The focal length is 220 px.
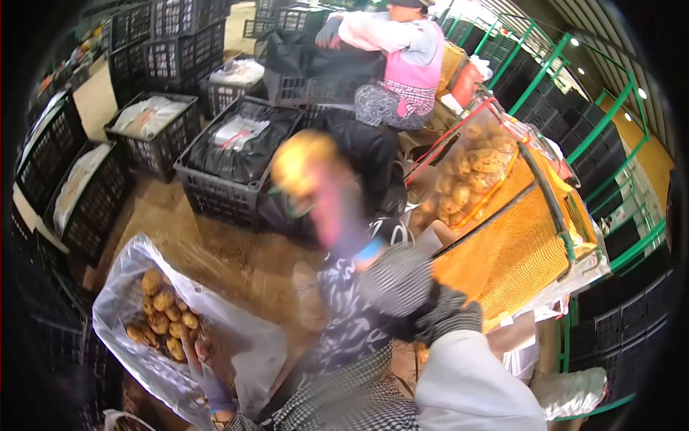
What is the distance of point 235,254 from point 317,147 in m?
0.669

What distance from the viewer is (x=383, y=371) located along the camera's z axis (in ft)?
1.278

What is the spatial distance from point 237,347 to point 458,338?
706 mm

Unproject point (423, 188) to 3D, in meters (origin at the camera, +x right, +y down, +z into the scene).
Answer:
(0.266, -0.111, 0.759)

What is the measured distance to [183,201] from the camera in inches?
31.31

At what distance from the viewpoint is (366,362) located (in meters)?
0.379

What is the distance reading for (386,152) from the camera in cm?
91.0

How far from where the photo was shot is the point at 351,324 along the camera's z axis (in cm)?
37.9

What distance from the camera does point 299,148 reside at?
25.9 cm

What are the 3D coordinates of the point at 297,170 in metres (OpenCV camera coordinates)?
(-0.064, -0.061, 0.266)

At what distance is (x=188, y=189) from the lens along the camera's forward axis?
0.679 m

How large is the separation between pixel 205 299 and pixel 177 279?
0.102m

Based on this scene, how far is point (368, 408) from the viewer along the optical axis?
308 mm

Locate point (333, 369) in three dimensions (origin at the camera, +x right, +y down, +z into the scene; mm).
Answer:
(-31, 295, 366)

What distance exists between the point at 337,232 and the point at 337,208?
31mm

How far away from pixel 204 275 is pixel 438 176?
3.027ft

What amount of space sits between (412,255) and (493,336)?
2.872 feet

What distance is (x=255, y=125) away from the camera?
777 millimetres
